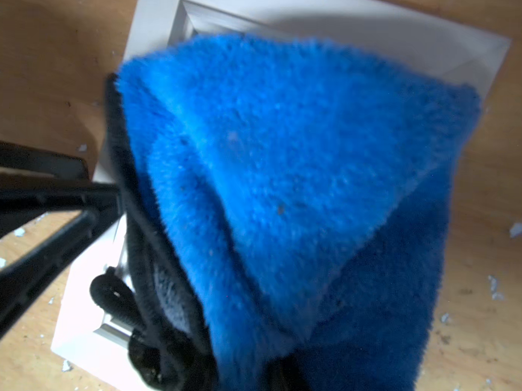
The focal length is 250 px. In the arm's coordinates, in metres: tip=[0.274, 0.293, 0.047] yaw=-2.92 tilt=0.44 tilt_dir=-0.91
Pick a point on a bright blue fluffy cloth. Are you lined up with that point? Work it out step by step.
Bright blue fluffy cloth: pixel (245, 128)
Spot straight below the gripper: (232, 351)
Error right in the image: about 0.006 m
Error up in the image: about 0.075 m
Image right, in the arm's axes = (cos(yaw), sin(yaw)) = (cos(-2.92), sin(-2.92)) = (-0.976, -0.220)
Image up, in the arm's axes = (-sin(yaw), cos(yaw)) = (0.220, -0.976)
Move = error right * image right + error up * image up = 0.006 * (-0.976, -0.220) + 0.075 * (0.220, -0.976) = (0.011, -0.075) m
Goal = tip + move = (0.274, 0.293) + (0.011, -0.075) = (0.285, 0.218) m
Length of the move = sqrt(0.011^2 + (-0.075)^2) = 0.076 m
Lined up (within 0.02 m)? 0.076 >= 0.02, so no
